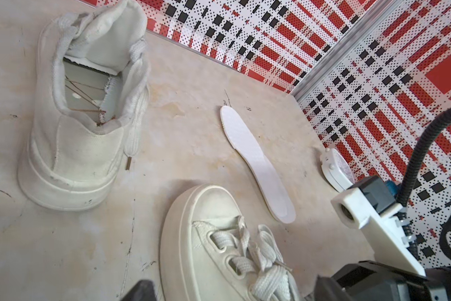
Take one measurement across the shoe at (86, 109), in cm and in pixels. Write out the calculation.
Real size ≈ 18.0 cm
Edge pixels: (70, 210), (104, 7)
Apparent size = √((104 − 70)² + (210 − 7)²) = 206 px
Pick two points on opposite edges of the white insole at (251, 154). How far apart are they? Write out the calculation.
Real size ≈ 23.7 cm
Edge pixels: (223, 106), (291, 222)
Apparent size = √((291 − 223)² + (222 − 106)²) = 134 px
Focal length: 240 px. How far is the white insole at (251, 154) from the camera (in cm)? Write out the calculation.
Depth = focal length × real size / apparent size = 240 × 23.7 / 134 = 42.4 cm
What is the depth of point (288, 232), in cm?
40.5
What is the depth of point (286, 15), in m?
0.640
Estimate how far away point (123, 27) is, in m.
0.249
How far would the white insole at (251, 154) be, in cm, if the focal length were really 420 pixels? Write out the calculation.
Depth = focal length × real size / apparent size = 420 × 23.7 / 134 = 74.3 cm
